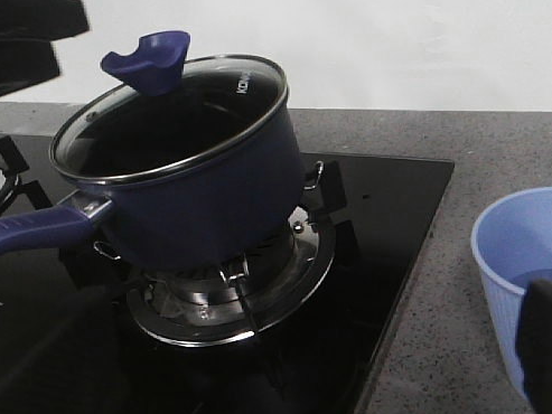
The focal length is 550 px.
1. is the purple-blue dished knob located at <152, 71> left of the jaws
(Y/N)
Y.
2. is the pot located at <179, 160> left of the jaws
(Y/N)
Y.
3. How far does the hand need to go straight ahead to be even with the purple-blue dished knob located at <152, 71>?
Close to 266 millimetres.
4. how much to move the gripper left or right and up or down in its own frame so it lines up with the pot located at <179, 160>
It's 82 millimetres left and 36 millimetres down in the gripper's frame.
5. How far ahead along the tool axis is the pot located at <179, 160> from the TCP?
The pot located at <179, 160> is 210 millimetres ahead.
